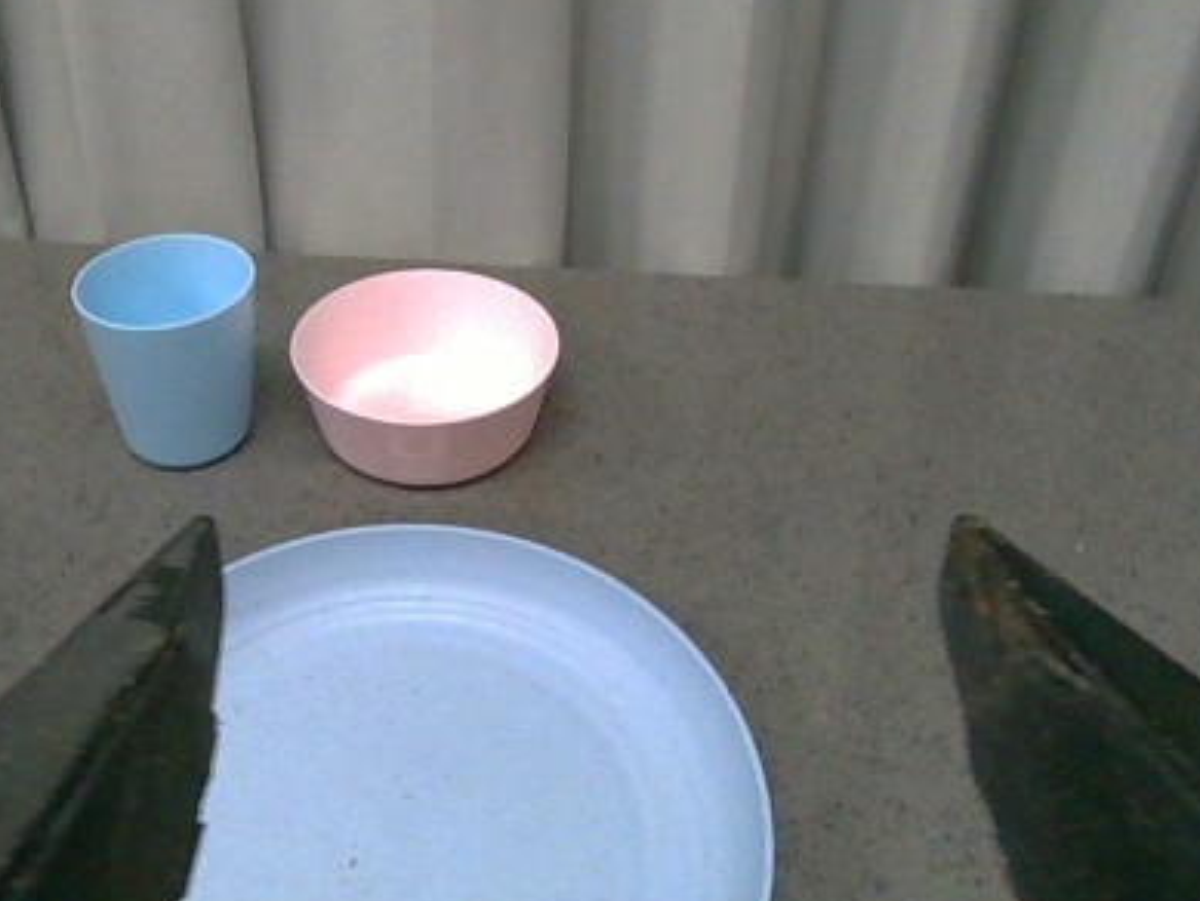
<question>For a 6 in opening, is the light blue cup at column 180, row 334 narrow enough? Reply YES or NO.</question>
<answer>YES</answer>
